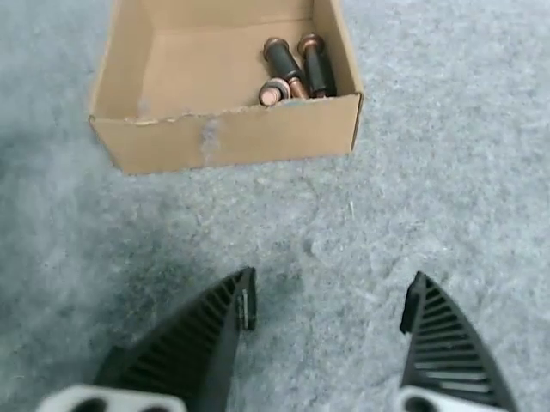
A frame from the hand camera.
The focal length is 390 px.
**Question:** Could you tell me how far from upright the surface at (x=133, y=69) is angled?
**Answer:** 1°.

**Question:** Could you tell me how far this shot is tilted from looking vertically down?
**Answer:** 33°.

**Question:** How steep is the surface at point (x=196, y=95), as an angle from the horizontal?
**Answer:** 1°.

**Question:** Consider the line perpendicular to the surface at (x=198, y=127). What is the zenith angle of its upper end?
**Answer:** 88°.

